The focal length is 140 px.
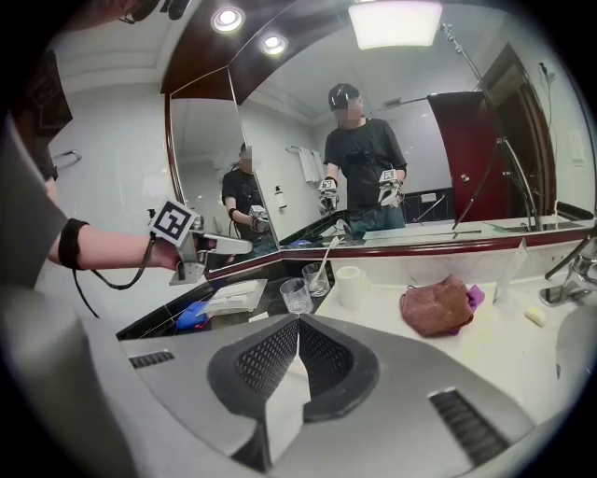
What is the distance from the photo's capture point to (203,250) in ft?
0.766

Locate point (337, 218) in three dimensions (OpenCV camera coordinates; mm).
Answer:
(518, -321, 1886)

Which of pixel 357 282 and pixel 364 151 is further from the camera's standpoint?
pixel 364 151

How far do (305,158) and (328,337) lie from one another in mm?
1511

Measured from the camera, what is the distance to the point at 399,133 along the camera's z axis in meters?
1.507

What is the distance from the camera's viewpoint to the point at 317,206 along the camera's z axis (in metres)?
1.491

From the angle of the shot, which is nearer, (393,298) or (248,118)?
(393,298)

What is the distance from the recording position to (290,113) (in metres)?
1.220

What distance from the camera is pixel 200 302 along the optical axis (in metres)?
0.550

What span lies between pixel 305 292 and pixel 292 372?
0.658ft

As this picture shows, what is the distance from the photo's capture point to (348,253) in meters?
0.423

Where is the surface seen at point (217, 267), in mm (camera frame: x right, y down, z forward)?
(-388, 120, 606)

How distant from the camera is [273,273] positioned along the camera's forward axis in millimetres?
628

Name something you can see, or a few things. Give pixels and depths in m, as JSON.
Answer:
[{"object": "white toothbrush", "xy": [323, 260], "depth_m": 0.484}]

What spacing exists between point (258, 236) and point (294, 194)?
720 mm

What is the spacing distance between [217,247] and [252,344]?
0.232 m

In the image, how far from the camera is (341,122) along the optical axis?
0.741 metres
